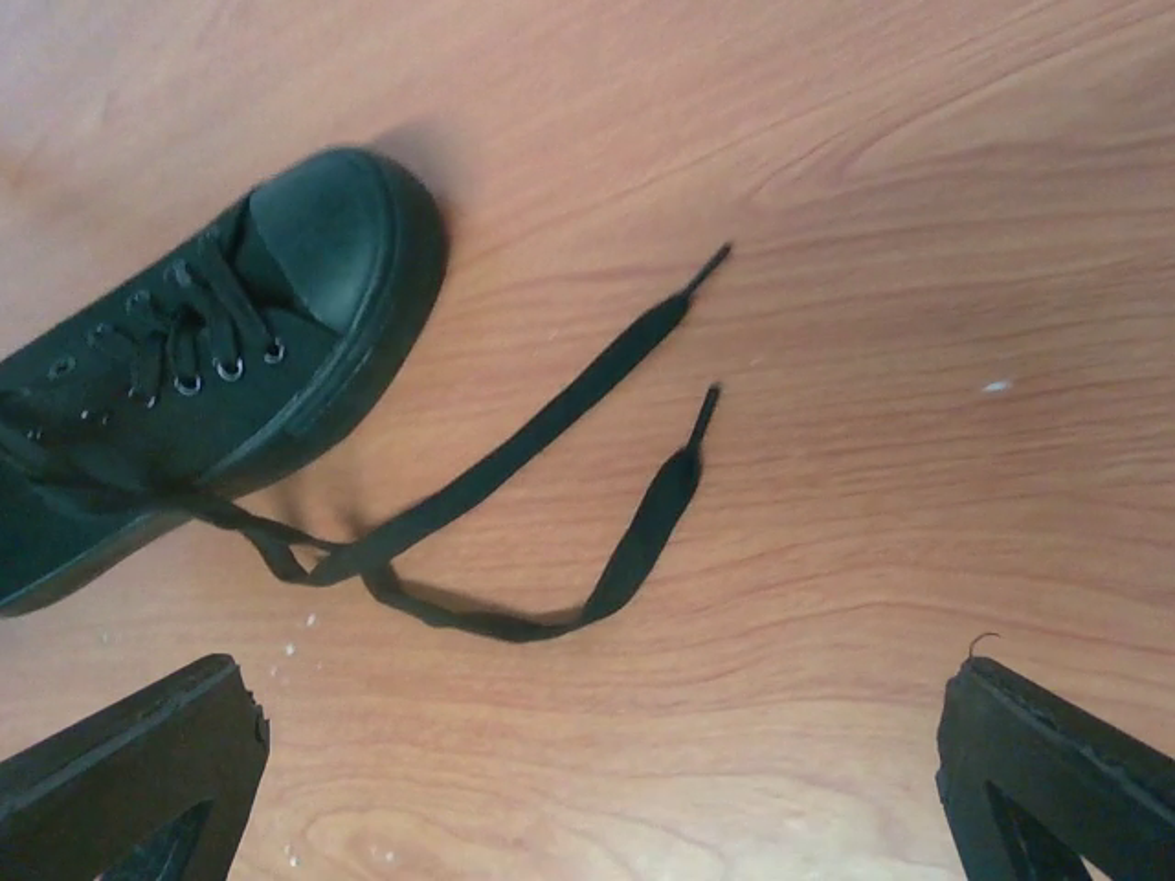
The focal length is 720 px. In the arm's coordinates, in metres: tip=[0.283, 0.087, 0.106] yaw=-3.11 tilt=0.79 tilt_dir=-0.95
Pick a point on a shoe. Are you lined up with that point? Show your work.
Shoe: at (213, 375)
Going straight down, the gripper lands at: (792, 639)
Offset right in the image ≈ -0.181 m
Offset up in the image ≈ 0.082 m
Image right, in the arm's axes = (cos(yaw), sin(yaw)) = (cos(-3.11), sin(-3.11)) = (-1.000, -0.032)
Image up, in the arm's axes = (-sin(yaw), cos(yaw)) = (0.032, -1.000)
Move = offset right × image right + offset up × image up = -0.181 × (-1.000, -0.032) + 0.082 × (0.032, -1.000) = (0.184, -0.076) m
Goal = tip + move = (0.283, 0.087) + (0.184, -0.076) = (0.467, 0.011) m
Length of the move = √(0.184² + (-0.076)²) = 0.199 m
Lined up (within 0.02 m)? 0.199 ≥ 0.02, so no
